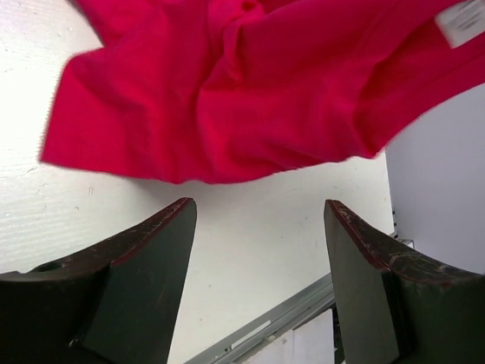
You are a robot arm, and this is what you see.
Operator: Determine whether the fabric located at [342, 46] is within 20 centimeters of the end-effector fingertips.
Robot: Yes
Operator: Determine whether the small white tag is within 30 centimeters of the end-effector fingertips.
Robot: Yes
